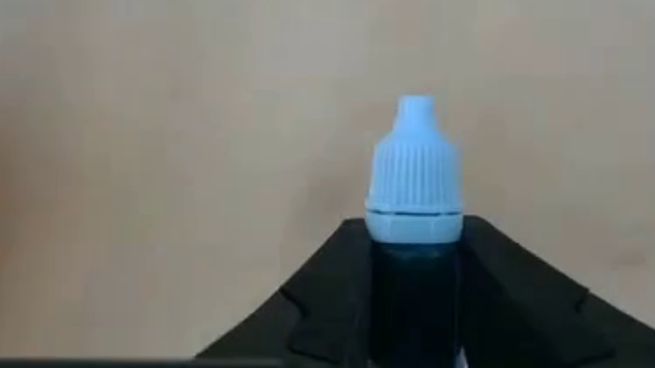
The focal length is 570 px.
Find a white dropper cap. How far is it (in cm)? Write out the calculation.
Location: (412, 205)
Edge pixels: (372, 169), (458, 169)
Span in pixels = 458 - 372 = 86 px
Actual span ≈ 1.5 cm
Depth = focal length × actual span / span in pixels = 570 × 1.5 / 86 = 9.9 cm
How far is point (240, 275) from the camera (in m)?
0.19
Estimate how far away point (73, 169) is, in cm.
19.7
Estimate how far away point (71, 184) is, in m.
0.20
